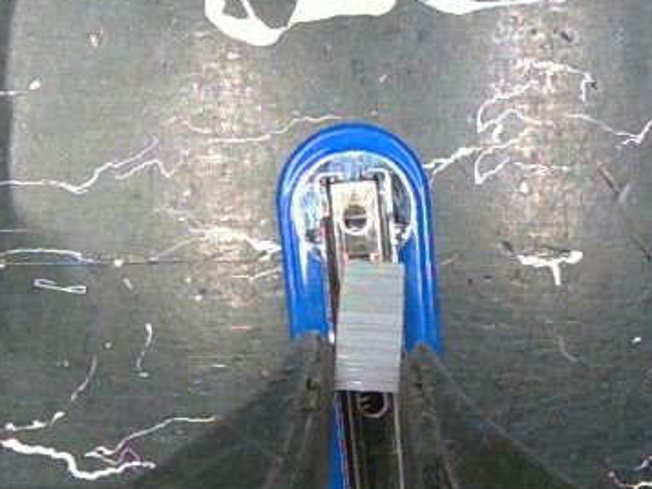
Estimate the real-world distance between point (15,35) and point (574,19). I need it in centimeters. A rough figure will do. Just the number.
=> 14
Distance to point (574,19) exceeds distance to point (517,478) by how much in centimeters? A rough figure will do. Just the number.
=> 11
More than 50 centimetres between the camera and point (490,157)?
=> No.
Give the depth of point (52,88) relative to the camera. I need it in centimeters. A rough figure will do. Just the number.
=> 20
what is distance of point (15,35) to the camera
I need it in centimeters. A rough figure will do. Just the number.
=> 20
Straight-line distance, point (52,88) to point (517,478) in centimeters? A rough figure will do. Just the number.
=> 16
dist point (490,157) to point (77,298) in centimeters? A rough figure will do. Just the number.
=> 11
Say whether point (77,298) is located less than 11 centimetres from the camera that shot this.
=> No.
